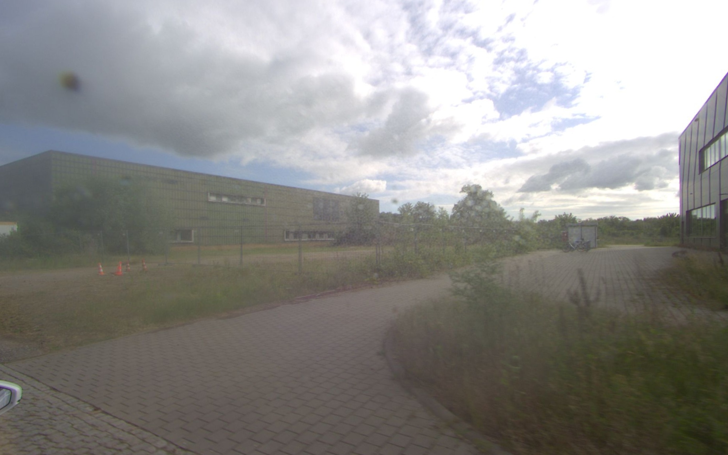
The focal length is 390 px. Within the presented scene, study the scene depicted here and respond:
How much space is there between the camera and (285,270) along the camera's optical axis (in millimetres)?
17004

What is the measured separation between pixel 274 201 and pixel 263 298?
192ft

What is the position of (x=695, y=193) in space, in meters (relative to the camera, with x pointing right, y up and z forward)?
(26.29, 2.58, 30.67)

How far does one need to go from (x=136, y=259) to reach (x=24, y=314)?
18099 mm

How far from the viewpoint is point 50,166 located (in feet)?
131

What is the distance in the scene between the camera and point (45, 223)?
2695 cm

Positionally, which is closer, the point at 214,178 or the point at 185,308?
the point at 185,308

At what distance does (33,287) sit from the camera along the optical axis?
12.6 metres

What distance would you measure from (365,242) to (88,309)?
4941 centimetres

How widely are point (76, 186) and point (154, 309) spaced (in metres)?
30.9

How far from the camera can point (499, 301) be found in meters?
4.67

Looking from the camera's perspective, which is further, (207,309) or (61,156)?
(61,156)

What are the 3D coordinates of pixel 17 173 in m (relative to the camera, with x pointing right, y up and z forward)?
(-40.06, 5.99, 44.77)

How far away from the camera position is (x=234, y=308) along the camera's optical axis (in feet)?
26.1

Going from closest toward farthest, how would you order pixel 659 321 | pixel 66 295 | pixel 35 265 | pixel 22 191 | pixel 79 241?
pixel 659 321
pixel 66 295
pixel 35 265
pixel 79 241
pixel 22 191

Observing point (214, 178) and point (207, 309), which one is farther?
point (214, 178)

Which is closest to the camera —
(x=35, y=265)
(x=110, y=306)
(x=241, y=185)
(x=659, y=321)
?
(x=659, y=321)

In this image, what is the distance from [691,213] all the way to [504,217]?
145ft

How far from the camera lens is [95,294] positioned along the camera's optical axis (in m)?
10.7

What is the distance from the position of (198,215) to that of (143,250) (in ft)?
74.8

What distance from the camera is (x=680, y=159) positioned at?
3645 centimetres

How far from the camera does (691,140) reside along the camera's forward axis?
1246 inches

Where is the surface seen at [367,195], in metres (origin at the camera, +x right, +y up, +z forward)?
(0.65, 4.88, 60.48)
